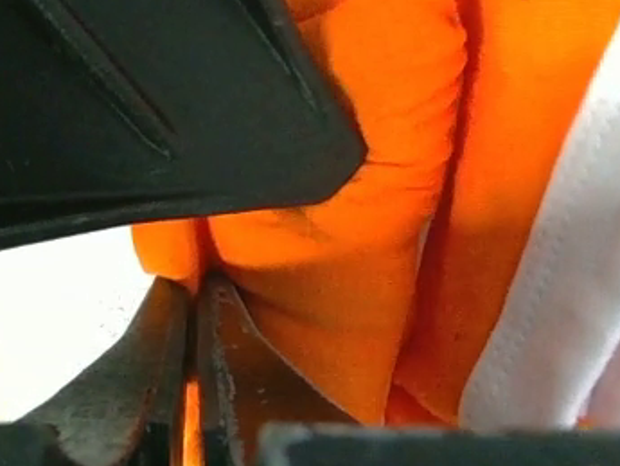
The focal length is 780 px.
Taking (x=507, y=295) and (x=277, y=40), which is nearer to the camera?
(x=277, y=40)

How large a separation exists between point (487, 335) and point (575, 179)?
1.23 inches

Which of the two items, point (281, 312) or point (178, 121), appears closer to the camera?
point (178, 121)

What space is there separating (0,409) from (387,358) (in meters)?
0.136

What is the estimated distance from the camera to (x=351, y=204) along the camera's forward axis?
0.416 feet

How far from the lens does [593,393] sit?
13.2 centimetres

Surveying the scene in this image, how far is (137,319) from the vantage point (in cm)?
11.5

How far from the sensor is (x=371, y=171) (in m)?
0.127

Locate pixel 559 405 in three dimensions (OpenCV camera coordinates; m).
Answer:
(0.038, 0.027, 0.129)

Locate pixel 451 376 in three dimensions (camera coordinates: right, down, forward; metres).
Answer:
(0.024, 0.025, 0.142)

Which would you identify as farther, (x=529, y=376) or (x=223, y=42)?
(x=529, y=376)

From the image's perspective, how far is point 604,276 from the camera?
0.401 ft

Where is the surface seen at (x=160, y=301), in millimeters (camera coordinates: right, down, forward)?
(-24, 11, 123)

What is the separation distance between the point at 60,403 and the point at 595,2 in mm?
95

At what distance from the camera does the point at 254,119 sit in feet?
0.368

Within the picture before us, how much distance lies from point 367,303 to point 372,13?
46 millimetres

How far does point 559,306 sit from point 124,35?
7.8 centimetres

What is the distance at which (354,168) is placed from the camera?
0.126 meters

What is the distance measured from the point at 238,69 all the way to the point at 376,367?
5.8 cm

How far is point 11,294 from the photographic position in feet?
0.680

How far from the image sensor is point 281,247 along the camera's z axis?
0.128m
